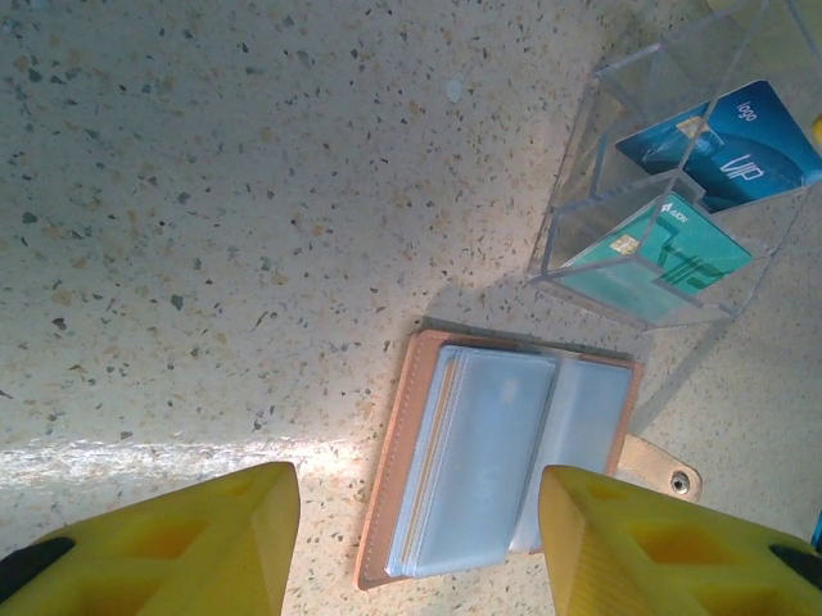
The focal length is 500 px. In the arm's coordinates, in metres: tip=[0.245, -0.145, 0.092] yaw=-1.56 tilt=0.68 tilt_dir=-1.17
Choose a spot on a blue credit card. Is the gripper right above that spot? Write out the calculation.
Blue credit card: at (752, 154)
Where the gripper would land: (264, 368)
Offset right in the image ≈ 0.184 m
Offset up in the image ≈ 0.068 m
Image right, in the arm's axes = (cos(yaw), sin(yaw)) = (cos(-1.56), sin(-1.56)) = (0.011, -1.000)
Image up, in the arm's axes = (-sin(yaw), cos(yaw)) = (1.000, 0.011)
Move = offset right × image right + offset up × image up = 0.184 × (0.011, -1.000) + 0.068 × (1.000, 0.011) = (0.070, -0.183) m
New position = tip + move = (0.245, -0.145) + (0.070, -0.183) = (0.315, -0.328) m
Distance to move = √(0.070² + (-0.183)²) = 0.196 m
Lined up (within 0.02 m)? 0.196 ≥ 0.02, so no
